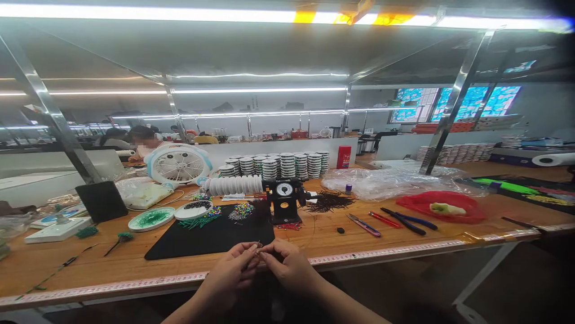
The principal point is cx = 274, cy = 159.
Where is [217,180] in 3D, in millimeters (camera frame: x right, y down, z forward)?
(-211, 102, 527)

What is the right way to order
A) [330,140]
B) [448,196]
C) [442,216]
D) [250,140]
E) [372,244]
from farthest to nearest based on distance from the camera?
[250,140], [330,140], [448,196], [442,216], [372,244]

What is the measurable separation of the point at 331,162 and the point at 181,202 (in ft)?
2.649

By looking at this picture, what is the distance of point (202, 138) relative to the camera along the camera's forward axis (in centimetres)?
230.8

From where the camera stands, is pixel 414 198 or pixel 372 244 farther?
pixel 414 198

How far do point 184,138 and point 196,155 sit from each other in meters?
0.486

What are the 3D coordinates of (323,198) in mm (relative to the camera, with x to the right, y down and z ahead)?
(195, 203, 563)

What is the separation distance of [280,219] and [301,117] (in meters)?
3.587

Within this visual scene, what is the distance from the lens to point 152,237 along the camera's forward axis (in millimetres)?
387

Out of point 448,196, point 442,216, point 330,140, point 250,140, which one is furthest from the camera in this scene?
point 250,140

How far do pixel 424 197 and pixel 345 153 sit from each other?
0.415 meters

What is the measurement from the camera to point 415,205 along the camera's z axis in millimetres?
484

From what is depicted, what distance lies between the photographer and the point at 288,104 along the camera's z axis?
2.886m

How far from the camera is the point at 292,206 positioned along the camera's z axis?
44.9 cm

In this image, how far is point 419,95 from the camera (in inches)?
140.59

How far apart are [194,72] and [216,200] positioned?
2.691 feet

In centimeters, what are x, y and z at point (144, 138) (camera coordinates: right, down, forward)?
(-122.9, -26.8, 133.8)

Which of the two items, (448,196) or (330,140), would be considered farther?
(330,140)

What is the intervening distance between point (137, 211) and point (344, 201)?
0.773m

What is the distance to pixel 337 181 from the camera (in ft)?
2.100

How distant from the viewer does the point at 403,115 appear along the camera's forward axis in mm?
4684

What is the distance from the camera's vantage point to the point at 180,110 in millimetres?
3255

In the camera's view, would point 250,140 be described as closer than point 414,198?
No
